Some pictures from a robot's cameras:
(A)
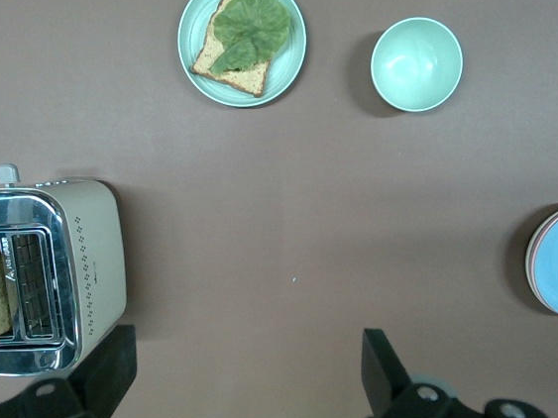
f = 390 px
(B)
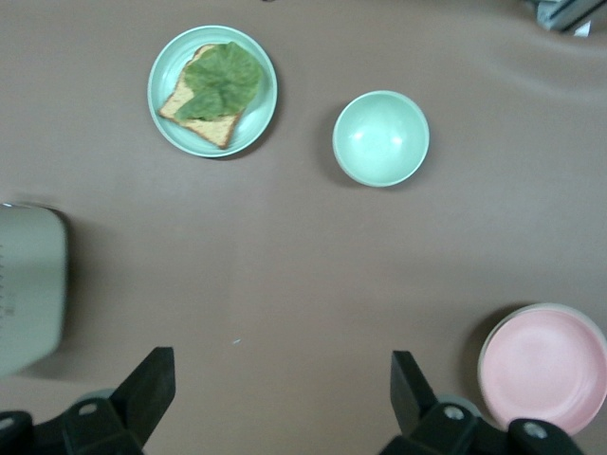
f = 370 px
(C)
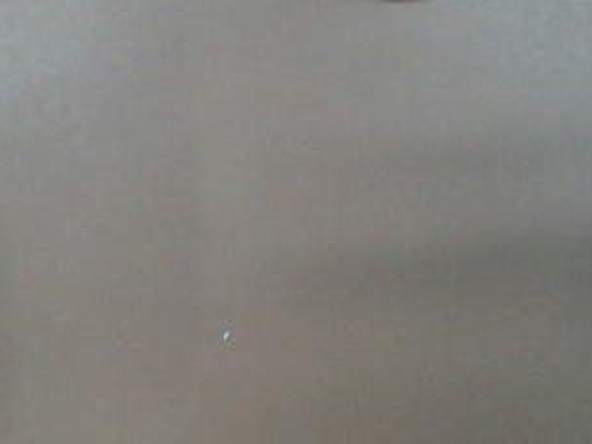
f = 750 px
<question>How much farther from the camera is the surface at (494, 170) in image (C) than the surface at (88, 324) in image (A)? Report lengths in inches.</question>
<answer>4.8</answer>
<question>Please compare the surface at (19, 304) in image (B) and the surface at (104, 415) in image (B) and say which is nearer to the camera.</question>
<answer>surface at (104, 415) in image (B)</answer>
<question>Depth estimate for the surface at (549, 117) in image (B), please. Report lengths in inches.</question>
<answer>22.3</answer>
